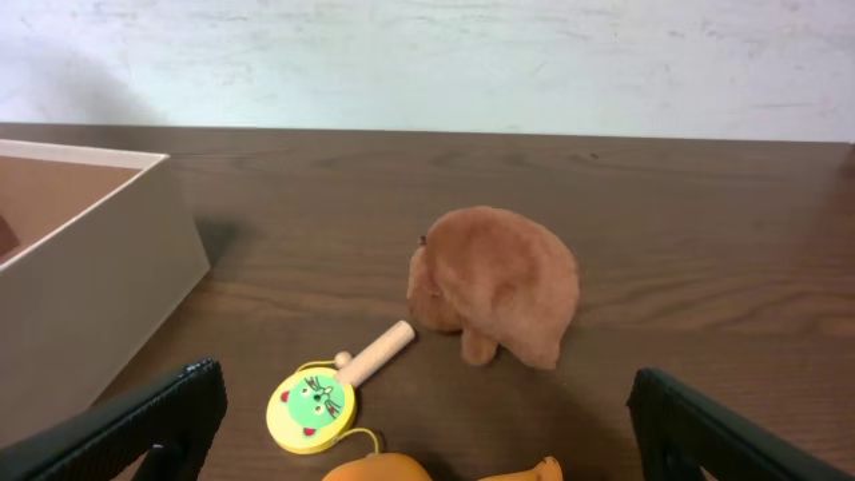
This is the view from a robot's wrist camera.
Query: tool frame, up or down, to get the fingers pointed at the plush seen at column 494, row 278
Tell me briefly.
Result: Move down.
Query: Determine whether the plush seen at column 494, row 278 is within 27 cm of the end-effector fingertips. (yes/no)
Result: Yes.
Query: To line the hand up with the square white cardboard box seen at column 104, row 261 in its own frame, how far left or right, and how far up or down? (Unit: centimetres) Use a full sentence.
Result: It's 18.7 cm to the left and 4.5 cm down in the gripper's frame.
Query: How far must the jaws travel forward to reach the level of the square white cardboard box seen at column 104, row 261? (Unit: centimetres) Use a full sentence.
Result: For the fingertips to be even with the square white cardboard box, the arm must advance 15.0 cm.
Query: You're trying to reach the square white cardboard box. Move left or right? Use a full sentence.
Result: The lateral correction needed for the square white cardboard box is to the left.
